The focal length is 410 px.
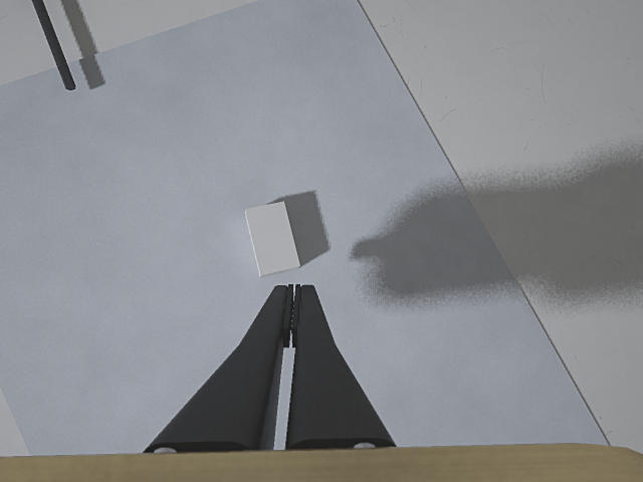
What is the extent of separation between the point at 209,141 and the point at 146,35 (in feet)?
0.21

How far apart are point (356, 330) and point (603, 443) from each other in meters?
0.14

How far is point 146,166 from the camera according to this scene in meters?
0.19

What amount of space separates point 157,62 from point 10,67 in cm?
6.6

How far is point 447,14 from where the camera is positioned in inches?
9.38

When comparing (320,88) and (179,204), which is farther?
(320,88)

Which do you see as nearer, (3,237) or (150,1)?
(3,237)

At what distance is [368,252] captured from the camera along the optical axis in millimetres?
203

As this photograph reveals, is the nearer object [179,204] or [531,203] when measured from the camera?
[179,204]

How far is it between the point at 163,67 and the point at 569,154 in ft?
0.74

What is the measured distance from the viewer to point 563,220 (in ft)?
0.74

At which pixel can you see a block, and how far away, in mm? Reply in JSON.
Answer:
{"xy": [271, 239], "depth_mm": 182}

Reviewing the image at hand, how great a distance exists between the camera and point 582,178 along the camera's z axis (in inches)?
9.21

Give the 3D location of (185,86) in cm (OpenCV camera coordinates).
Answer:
(-6.8, -7.6, 20.2)

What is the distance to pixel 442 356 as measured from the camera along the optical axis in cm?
19.9

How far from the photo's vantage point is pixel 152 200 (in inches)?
7.45

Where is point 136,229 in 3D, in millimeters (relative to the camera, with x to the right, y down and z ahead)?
(-85, -5, 186)

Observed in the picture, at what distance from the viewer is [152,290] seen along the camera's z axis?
18.2cm
